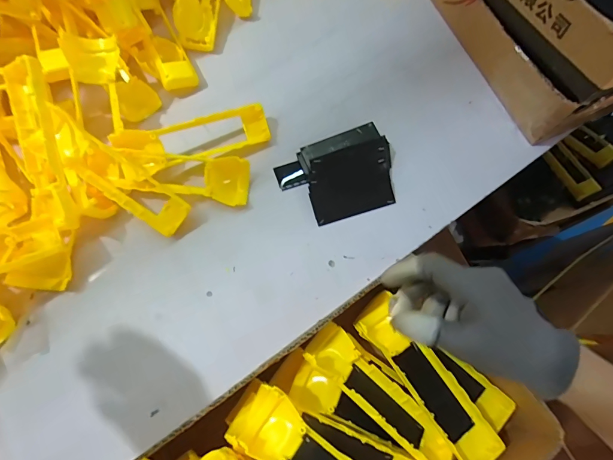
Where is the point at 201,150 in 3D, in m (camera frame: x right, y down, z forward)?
(-0.123, -0.094, 0.424)

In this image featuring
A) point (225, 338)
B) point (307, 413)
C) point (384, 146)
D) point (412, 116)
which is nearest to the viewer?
point (307, 413)

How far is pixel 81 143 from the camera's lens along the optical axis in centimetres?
36.4

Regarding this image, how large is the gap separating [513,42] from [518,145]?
0.380 feet

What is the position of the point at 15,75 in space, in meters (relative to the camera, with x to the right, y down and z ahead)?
(-0.285, -0.152, 0.355)

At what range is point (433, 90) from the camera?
46.1cm

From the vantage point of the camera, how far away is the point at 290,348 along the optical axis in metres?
0.332

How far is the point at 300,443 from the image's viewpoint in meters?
0.320

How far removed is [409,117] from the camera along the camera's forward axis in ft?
1.484

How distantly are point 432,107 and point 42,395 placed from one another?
20.93 inches

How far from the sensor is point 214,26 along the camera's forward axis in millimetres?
452

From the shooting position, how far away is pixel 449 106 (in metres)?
0.459

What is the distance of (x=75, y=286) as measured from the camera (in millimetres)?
371

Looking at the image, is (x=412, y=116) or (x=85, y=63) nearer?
(x=85, y=63)

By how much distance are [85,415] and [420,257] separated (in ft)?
1.133

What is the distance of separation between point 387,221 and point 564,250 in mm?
843

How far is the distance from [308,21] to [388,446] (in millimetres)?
513

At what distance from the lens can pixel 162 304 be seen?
373 mm

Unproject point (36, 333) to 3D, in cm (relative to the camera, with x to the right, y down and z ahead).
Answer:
(-27.2, 10.4, 36.4)

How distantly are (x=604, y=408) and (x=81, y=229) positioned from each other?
48.8cm

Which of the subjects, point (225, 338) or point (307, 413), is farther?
point (225, 338)

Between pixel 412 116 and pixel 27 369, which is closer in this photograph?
pixel 27 369

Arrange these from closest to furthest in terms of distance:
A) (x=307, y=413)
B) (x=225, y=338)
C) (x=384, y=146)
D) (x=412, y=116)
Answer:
(x=307, y=413) → (x=225, y=338) → (x=384, y=146) → (x=412, y=116)
